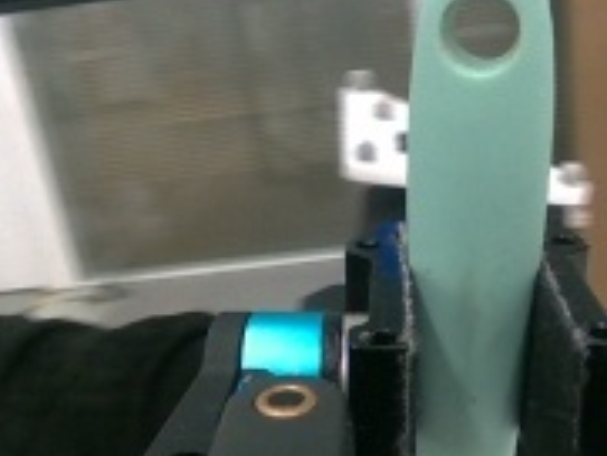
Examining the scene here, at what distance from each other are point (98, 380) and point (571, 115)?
163.5 cm

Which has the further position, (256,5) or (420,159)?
(256,5)

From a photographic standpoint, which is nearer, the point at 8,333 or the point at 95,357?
the point at 95,357

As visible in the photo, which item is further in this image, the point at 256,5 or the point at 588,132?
the point at 256,5

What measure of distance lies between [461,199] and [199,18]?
2.435 metres

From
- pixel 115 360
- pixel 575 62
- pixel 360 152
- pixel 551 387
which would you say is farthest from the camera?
pixel 575 62

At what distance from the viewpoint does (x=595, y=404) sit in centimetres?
7.6

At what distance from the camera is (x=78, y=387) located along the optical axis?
35.5 centimetres

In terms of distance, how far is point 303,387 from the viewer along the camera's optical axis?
71 mm

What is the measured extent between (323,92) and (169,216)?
27.41 inches

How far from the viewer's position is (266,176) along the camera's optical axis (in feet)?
8.270

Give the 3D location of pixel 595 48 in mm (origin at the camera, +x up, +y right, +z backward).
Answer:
(431, 699, -1694)

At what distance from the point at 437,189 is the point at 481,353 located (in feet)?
0.076

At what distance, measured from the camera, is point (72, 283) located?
268.2cm

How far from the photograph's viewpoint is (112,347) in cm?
36.3

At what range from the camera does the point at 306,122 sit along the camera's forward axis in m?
2.445

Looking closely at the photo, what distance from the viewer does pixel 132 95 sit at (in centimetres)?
250.2

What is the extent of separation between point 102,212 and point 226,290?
0.525 m

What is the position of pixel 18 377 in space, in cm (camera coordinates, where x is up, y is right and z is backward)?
(-7.5, -14.0, -37.7)

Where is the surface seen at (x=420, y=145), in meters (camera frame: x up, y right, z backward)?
(0.010, 0.014, -0.088)

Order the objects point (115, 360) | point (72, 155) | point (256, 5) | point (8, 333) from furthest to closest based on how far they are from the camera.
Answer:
point (72, 155) → point (256, 5) → point (8, 333) → point (115, 360)

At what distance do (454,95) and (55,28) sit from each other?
259.2 centimetres

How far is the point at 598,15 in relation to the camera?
1.670 meters
